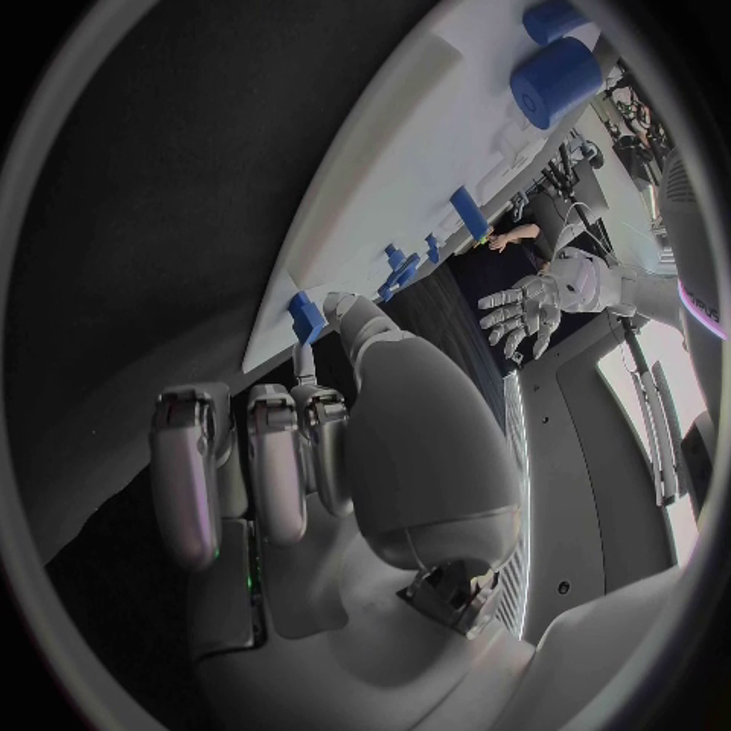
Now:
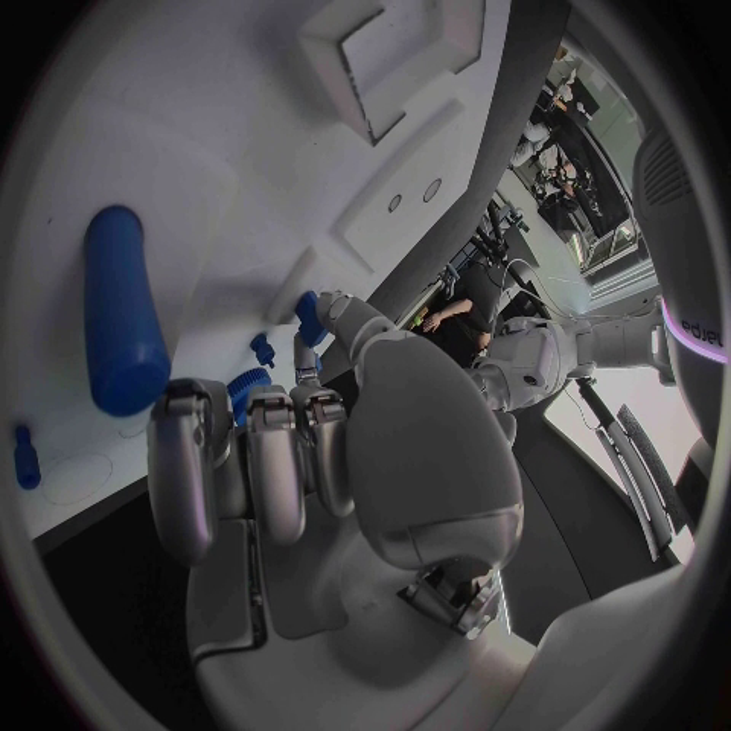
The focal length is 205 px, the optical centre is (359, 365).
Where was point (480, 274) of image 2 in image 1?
[548, 203]
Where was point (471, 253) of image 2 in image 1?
[540, 180]
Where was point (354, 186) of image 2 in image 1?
[491, 167]
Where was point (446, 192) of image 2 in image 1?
[528, 158]
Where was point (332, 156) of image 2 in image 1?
[491, 160]
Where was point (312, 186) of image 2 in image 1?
[481, 170]
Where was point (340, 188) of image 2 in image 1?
[487, 169]
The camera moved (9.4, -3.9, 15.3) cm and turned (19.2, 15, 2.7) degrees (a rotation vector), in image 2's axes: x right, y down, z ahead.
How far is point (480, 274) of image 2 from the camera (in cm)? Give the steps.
Match in image 1: (548, 203)
Lens distortion: too large to triangulate
Depth ≈ 133.0 cm
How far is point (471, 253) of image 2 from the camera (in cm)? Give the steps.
Match in image 1: (540, 180)
Lens distortion: too large to triangulate
Depth ≈ 127.4 cm
